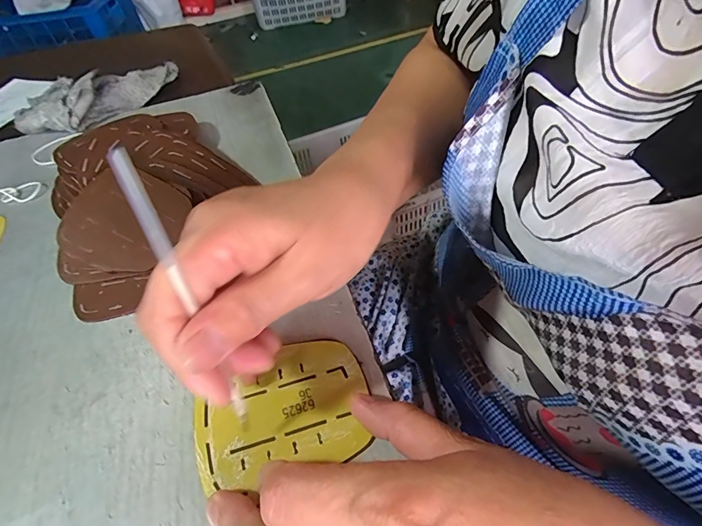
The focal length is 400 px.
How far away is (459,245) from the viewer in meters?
0.329

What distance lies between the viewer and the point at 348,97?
6.875 ft

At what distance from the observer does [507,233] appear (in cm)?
21.5

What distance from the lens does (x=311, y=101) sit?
204.1 cm

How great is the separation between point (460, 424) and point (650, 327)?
0.173 meters

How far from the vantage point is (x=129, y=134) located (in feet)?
1.105

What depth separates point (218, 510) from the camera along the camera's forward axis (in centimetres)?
16.7

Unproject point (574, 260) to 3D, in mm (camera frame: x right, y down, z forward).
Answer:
(95, -1, 171)

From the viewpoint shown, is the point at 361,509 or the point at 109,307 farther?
the point at 109,307

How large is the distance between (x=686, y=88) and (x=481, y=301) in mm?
159

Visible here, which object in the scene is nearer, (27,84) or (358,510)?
(358,510)

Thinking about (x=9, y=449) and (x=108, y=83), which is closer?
(x=9, y=449)

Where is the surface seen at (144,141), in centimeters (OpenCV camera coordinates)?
(-16.7, -9.9, 32.9)

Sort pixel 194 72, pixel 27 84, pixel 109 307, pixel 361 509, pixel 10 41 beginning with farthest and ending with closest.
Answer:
pixel 10 41, pixel 194 72, pixel 27 84, pixel 109 307, pixel 361 509

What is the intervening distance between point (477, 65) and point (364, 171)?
16.5cm

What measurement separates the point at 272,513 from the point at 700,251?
15.8 cm

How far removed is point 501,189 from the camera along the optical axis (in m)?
0.209

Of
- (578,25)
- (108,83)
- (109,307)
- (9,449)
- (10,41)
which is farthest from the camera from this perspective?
(10,41)

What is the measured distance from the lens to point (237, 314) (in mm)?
156

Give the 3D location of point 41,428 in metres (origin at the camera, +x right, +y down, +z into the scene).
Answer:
(-0.161, 0.086, 0.212)

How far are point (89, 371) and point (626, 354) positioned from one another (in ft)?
0.881

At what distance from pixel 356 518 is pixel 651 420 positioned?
4.48 inches

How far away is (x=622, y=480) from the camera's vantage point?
8.21 inches
